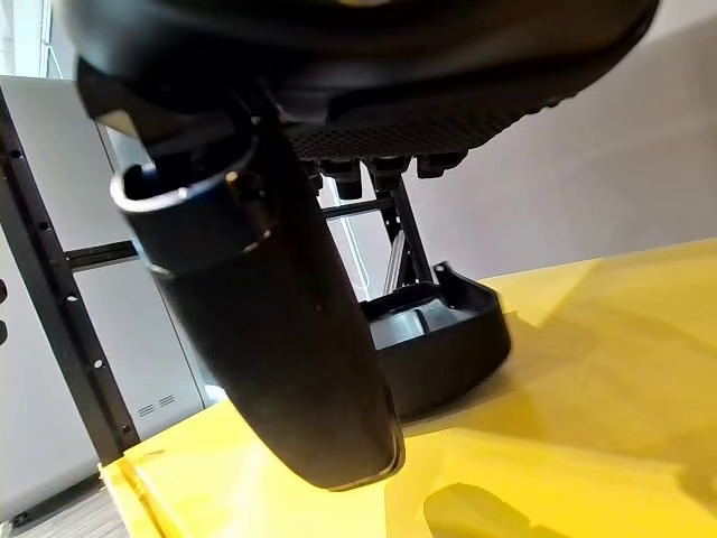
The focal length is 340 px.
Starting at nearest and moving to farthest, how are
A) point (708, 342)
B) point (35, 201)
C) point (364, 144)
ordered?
point (364, 144) → point (708, 342) → point (35, 201)

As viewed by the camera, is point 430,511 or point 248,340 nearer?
point 248,340

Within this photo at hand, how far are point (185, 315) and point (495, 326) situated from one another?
172 millimetres

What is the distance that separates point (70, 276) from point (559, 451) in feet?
1.842

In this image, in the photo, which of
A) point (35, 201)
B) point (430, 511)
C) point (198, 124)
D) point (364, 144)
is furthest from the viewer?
point (35, 201)

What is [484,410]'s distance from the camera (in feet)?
0.545

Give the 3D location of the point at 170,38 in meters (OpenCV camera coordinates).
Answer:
(-0.024, -0.031, 0.044)

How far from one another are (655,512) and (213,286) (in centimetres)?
13.0

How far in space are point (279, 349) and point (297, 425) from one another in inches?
0.76

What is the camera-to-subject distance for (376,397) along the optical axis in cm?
7.6

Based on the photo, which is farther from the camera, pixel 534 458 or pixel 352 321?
pixel 534 458

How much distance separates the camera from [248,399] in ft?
0.218

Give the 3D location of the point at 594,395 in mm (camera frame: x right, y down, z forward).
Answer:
(108, 54, 153)

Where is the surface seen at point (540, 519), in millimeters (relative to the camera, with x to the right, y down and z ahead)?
(57, 75, 103)

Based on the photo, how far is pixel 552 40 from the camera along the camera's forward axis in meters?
0.047

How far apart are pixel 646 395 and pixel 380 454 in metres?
0.132

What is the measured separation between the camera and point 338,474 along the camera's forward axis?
0.261 feet

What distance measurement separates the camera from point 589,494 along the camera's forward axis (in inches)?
4.16

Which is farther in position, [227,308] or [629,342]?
[629,342]

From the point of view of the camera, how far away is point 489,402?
0.561 feet

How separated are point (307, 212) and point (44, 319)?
0.528m

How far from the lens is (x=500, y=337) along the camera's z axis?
7.59 inches

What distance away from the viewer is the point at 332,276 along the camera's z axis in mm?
65
